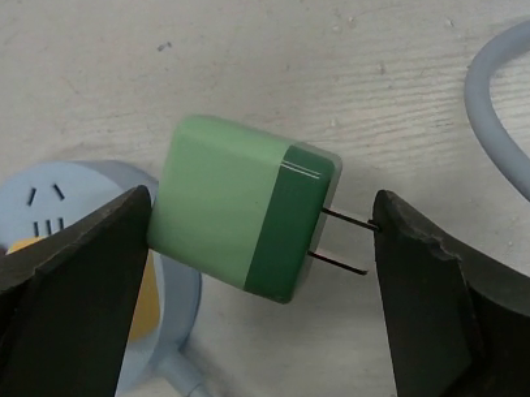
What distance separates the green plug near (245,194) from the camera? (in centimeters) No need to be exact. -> 13 cm
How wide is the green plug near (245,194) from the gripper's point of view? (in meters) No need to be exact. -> 0.04 m
